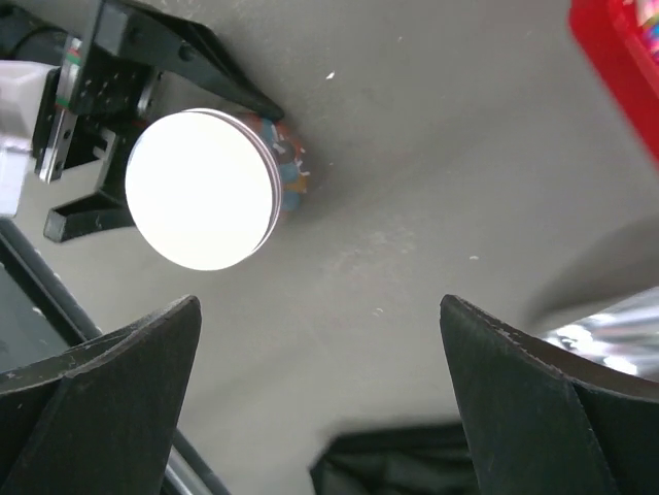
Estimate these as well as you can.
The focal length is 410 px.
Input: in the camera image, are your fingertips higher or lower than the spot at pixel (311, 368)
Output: Higher
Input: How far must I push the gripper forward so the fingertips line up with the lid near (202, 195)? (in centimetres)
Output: 8.0
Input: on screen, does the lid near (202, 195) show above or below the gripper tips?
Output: Above
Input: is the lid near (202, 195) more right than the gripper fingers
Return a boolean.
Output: False
